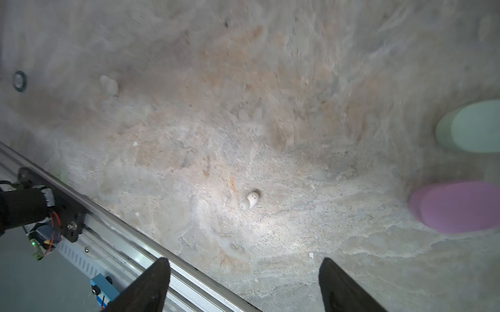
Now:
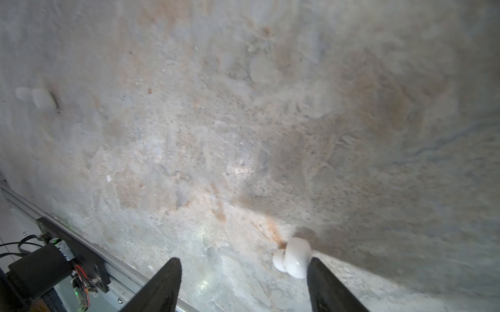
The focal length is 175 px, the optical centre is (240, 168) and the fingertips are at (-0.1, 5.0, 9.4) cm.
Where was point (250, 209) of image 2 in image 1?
[223, 171]
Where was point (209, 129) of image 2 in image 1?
[215, 130]
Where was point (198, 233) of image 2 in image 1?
[189, 185]
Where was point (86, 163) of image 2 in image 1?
[119, 131]
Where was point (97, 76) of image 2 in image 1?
[161, 89]
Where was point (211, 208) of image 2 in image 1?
[203, 169]
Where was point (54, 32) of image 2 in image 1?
[144, 60]
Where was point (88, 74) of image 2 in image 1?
[155, 85]
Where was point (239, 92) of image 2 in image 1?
[232, 119]
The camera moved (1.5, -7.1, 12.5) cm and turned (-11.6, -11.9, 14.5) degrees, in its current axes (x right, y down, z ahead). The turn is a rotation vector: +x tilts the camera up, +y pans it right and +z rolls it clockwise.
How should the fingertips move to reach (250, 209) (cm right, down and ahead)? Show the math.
Match in image 1: (223, 171)
Lens distortion: small
Without the rotation = (223, 171) rotated by (11.6, 11.9, -14.5) degrees = (256, 135)
Disparity in y = 135 - 209 = -74 px
Pixels from centre = 135 - 168 = -33 px
Depth = (focal length × move down - pixels from centre × move ahead) / disparity = (175 × (-7.1) - (-33) × 12.5) / (-74) = (-1242.5 - (-412.5)) / (-74) = -830 / (-74) = 11.2 cm
Right of the camera ≈ 0.6 cm
Down from the camera ≈ 2.4 cm
Offset = (right, down, depth) - fingertips = (0.6, 2.4, 11.2) - (-0.1, 5.0, 9.4) = (0.7, -2.6, 1.8) cm
Would the fingertips close on that exact spot? no
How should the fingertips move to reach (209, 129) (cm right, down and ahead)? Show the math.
Match in image 1: (215, 130)
Lens distortion: small, but non-square pixels can throw off triangulation
Depth by eye ≈ 11.0 cm
Right of the camera ≈ -2.0 cm
Down from the camera ≈ -2.3 cm
Offset = (right, down, depth) - fingertips = (-2.0, -2.3, 11.0) - (-0.1, 5.0, 9.4) = (-1.9, -7.3, 1.6) cm
Would the fingertips close on that exact spot? no
